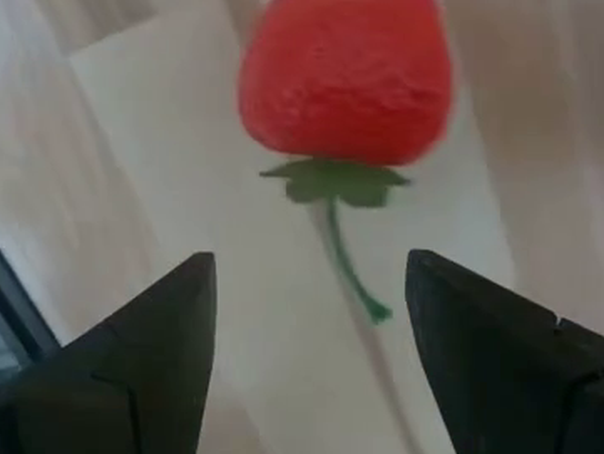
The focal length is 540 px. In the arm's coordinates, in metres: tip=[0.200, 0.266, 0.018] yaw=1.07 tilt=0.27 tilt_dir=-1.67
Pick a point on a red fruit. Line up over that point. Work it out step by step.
Red fruit: at (347, 72)
Spot straight below the gripper: (333, 201)
Offset right in the image ≈ 0.005 m
Offset up in the image ≈ 0.041 m
Image right, in the arm's axes = (cos(yaw), sin(yaw)) = (cos(1.07), sin(1.07)) = (0.480, 0.877)
Image up, in the arm's axes = (-sin(yaw), cos(yaw)) = (-0.877, 0.480)
Move = offset right × image right + offset up × image up = 0.005 × (0.480, 0.877) + 0.041 × (-0.877, 0.480) = (-0.034, 0.024) m
Target = tip + move = (0.200, 0.266) + (-0.034, 0.024) = (0.166, 0.290) m
Distance to move = √((-0.034)² + 0.024²) = 0.042 m
Lined up before moving (within 0.02 m)? 0.042 ≥ 0.02, so no
